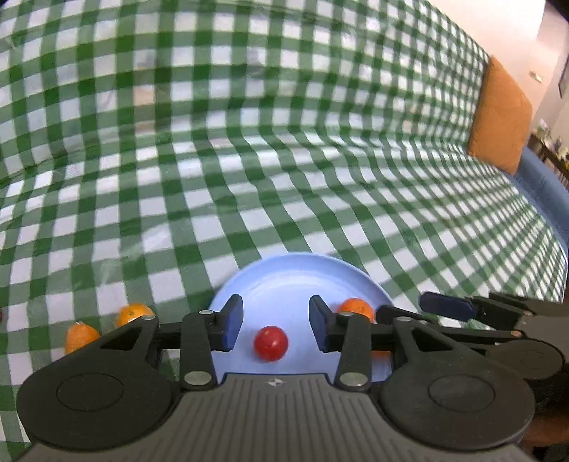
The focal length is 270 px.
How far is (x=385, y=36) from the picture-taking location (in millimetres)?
418

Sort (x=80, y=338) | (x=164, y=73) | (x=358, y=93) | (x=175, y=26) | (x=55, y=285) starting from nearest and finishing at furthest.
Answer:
1. (x=80, y=338)
2. (x=55, y=285)
3. (x=175, y=26)
4. (x=164, y=73)
5. (x=358, y=93)

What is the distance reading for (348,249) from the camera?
1.075 ft

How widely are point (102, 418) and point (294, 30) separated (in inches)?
20.60

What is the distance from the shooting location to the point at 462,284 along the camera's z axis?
32.9cm

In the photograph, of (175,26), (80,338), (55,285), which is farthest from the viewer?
(175,26)

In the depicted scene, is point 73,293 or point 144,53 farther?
point 144,53

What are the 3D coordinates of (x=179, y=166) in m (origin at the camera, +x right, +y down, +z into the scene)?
(-0.142, -0.103, 0.355)

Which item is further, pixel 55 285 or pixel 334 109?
pixel 334 109

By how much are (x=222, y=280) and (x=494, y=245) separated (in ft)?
1.828

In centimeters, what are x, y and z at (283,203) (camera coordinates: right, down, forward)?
(0.7, -4.4, 35.2)

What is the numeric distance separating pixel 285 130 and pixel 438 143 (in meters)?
0.542

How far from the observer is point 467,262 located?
0.363 metres

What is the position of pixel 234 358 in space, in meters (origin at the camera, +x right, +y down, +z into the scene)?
(-0.036, 0.101, 0.200)

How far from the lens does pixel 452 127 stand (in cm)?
67.5

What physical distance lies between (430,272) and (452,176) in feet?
1.312

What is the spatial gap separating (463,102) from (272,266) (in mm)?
874

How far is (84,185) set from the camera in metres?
0.296

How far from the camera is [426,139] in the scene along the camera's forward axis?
65.2 centimetres

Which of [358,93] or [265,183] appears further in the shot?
[358,93]

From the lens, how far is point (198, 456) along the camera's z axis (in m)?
0.035

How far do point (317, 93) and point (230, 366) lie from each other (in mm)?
481

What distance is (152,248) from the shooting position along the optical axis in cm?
26.4
